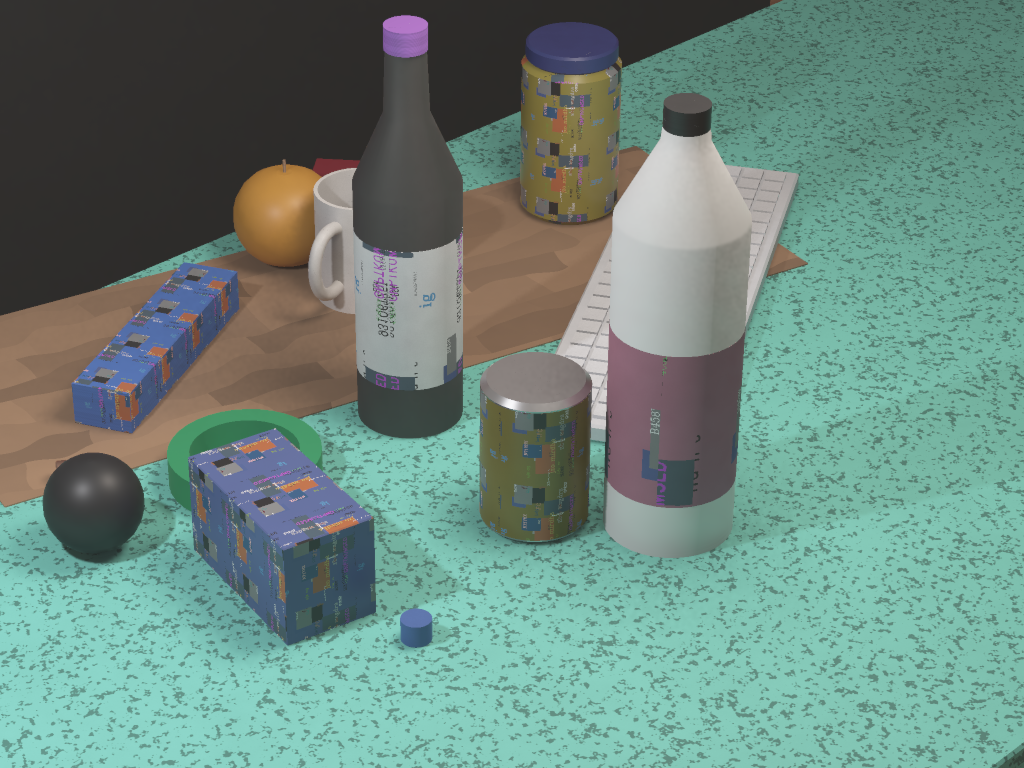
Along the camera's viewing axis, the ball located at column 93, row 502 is 169 cm out.
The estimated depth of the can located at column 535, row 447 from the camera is 170 cm.
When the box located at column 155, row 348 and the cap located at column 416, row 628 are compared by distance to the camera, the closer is the cap.
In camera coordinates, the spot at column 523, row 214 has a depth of 215 cm.
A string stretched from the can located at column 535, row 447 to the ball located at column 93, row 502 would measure 29 cm.
